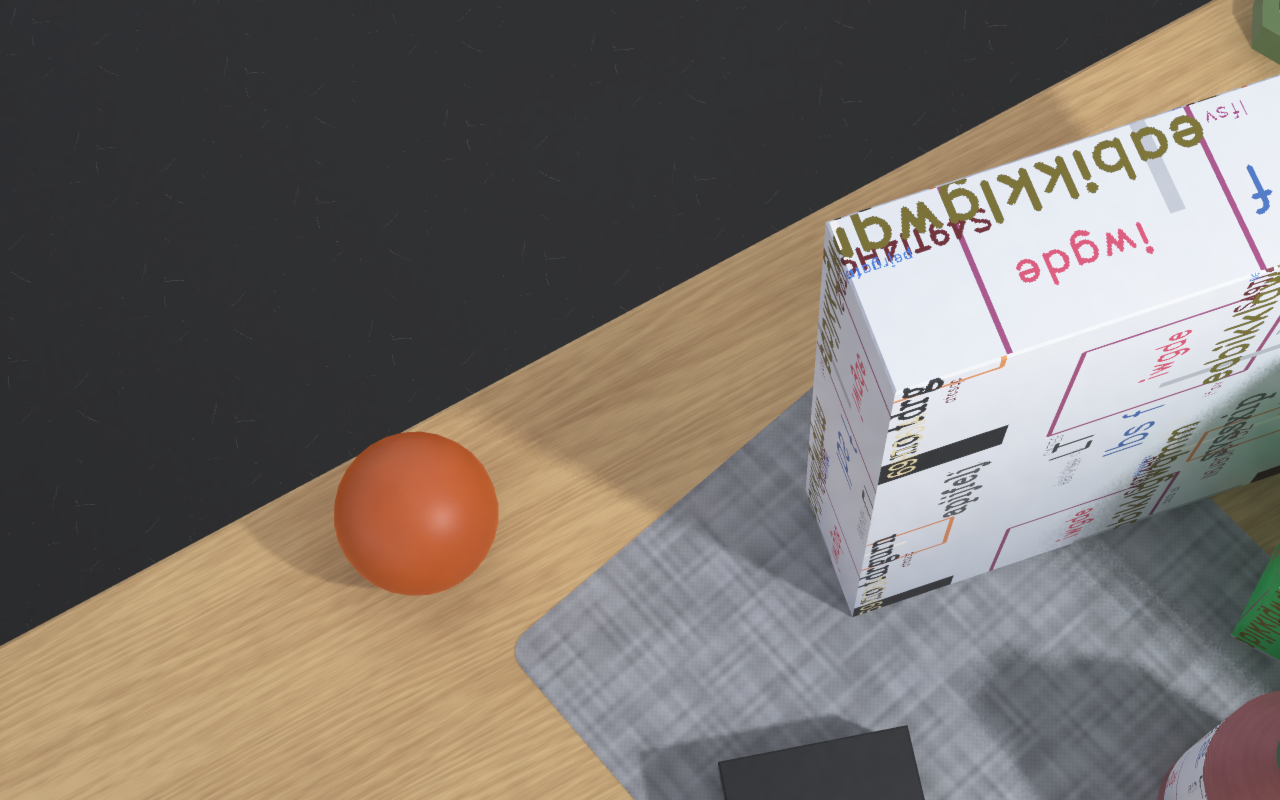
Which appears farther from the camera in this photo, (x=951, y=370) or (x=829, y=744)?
(x=829, y=744)

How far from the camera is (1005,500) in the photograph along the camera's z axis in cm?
72.2

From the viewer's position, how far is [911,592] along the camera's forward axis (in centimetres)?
81.4

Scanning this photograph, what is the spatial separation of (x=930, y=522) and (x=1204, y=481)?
14.8cm

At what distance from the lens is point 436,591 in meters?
0.805

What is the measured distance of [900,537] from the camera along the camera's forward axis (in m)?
0.722

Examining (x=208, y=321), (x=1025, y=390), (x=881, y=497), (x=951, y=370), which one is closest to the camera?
(x=951, y=370)

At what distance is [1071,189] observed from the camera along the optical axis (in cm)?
58.3

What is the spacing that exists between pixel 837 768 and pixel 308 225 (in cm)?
111.7

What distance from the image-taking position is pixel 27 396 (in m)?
1.733

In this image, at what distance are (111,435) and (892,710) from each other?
1.070 metres

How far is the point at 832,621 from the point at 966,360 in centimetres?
27.5

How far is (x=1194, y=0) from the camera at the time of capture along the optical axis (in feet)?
5.900

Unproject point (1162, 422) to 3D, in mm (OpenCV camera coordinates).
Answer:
(181, 8, 691)

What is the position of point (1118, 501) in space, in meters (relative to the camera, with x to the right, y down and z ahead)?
(0.187, 0.040, 0.782)

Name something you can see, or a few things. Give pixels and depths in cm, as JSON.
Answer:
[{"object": "ball", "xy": [416, 513], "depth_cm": 78.0}]

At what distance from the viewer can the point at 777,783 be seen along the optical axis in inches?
29.95

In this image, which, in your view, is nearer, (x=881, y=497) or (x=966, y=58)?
(x=881, y=497)
